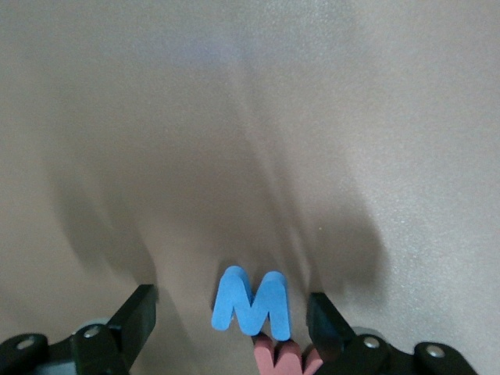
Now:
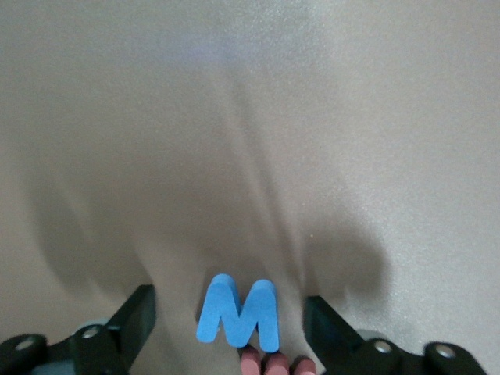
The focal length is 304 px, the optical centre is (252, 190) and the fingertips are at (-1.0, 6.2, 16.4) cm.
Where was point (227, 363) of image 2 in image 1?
[242, 350]
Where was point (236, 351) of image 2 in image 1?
[250, 338]
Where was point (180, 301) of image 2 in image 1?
[196, 291]
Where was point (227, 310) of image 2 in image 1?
[239, 300]
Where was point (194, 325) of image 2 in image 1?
[209, 314]
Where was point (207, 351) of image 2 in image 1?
[222, 338]
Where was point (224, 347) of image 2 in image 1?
[238, 334]
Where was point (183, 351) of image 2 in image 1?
[201, 338]
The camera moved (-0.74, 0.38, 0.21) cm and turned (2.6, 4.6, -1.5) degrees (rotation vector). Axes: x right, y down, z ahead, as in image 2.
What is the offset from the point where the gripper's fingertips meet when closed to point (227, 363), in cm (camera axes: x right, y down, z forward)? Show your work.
In image 1: (242, 350)
Lens distortion: small
Without the rotation = (242, 350) rotated by (-2.6, -4.6, 1.5) degrees = (212, 369)
Parallax in x = 212 - 227 = -15 px
Pixels from centre = 212 - 252 = -40 px
Depth = (focal length * move right - pixels from centre * move ahead) / parallax = (304 * (-0.74) - (-40) * 0.21) / (-15) = (-224.96 - (-8.4)) / (-15) = -216.56 / (-15) = 14.4 cm
Right of the camera = (x - centre x) * depth / focal length = (227 - 252) * 14.4 / 304 = -1.2 cm
Down from the camera = (y - centre y) * depth / focal length = (363 - 190) * 14.4 / 304 = 8.2 cm
Offset = (right, down, depth) - fingertips = (-1.2, 8.2, 14.4) - (-1.0, 6.2, 16.4) = (-0.2, 2.0, -2.0) cm
Between the fingers? no
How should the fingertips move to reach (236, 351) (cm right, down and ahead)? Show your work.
In image 1: (250, 338)
Lens distortion: small
Without the rotation = (250, 338) rotated by (-2.6, -4.6, 1.5) degrees = (221, 356)
Parallax in x = 221 - 236 = -15 px
Pixels from centre = 221 - 252 = -31 px
Depth = (focal length * move right - pixels from centre * move ahead) / parallax = (304 * (-0.74) - (-31) * 0.21) / (-15) = (-224.96 - (-6.51)) / (-15) = -218.45 / (-15) = 14.6 cm
Right of the camera = (x - centre x) * depth / focal length = (236 - 252) * 14.6 / 304 = -0.8 cm
Down from the camera = (y - centre y) * depth / focal length = (351 - 190) * 14.6 / 304 = 7.7 cm
Offset = (right, down, depth) - fingertips = (-0.8, 7.7, 14.6) - (-1.0, 6.2, 16.4) = (0.2, 1.5, -1.8) cm
Between the fingers? maybe
